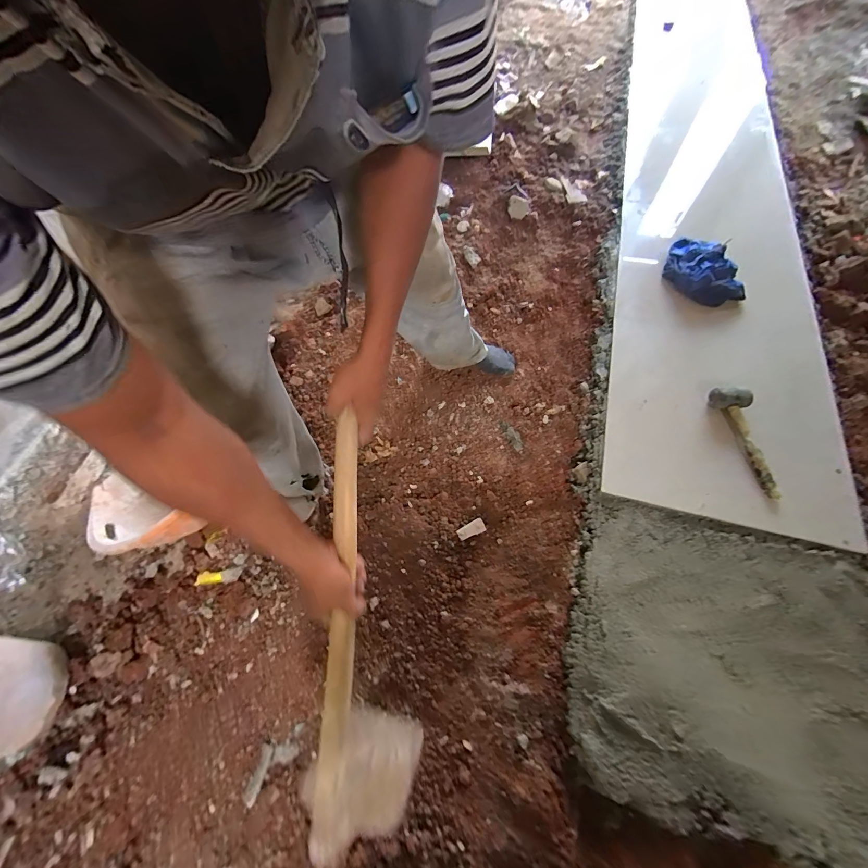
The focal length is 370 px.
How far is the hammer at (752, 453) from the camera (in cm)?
94.5
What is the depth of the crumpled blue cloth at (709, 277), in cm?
119.7
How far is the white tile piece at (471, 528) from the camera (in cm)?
91.9
